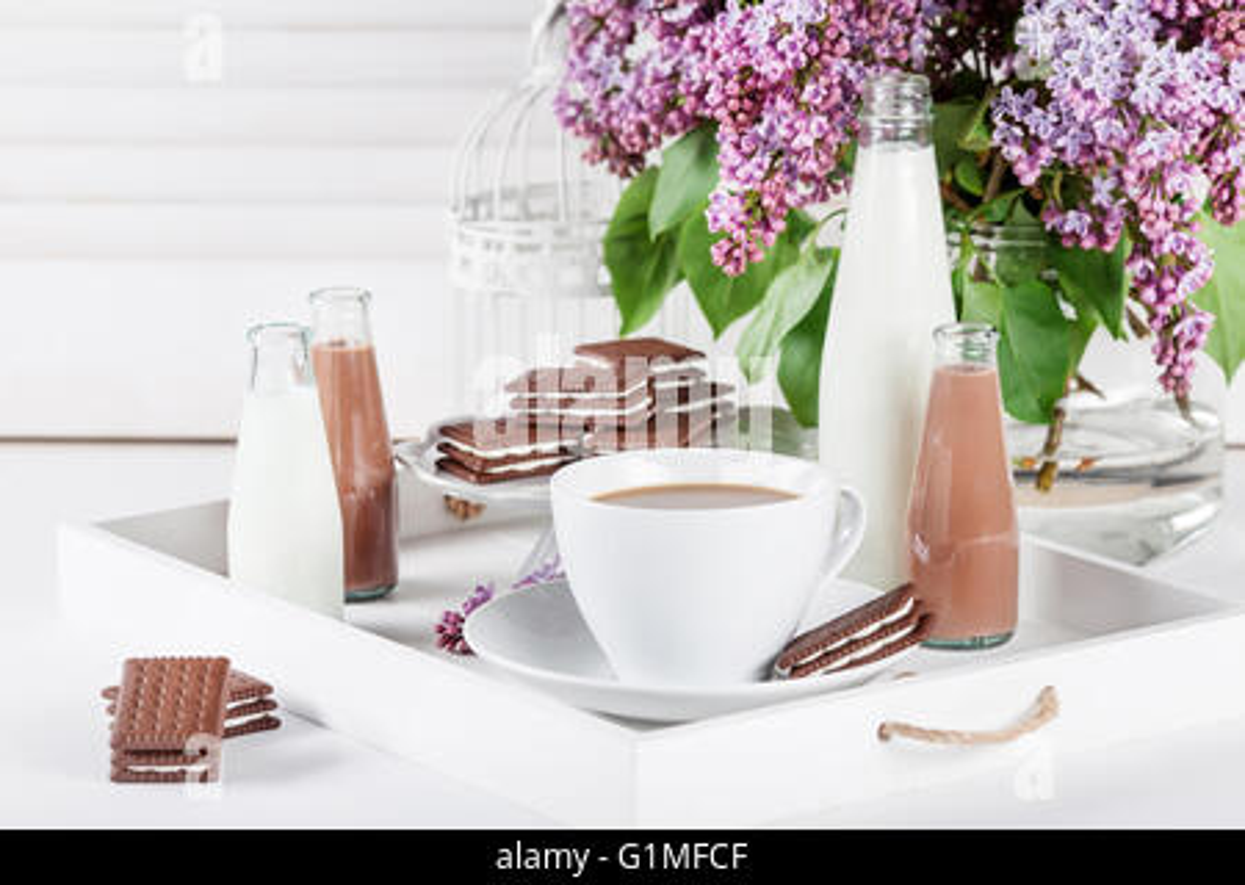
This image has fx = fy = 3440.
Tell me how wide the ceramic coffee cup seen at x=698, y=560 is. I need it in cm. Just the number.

10.6

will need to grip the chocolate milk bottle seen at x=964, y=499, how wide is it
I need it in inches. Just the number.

1.6

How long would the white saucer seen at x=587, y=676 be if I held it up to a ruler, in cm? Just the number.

16.5

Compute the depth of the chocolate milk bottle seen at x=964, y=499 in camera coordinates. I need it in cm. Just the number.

135.2

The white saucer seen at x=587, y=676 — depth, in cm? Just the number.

129.5

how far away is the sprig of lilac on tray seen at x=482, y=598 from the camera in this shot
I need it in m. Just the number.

1.398

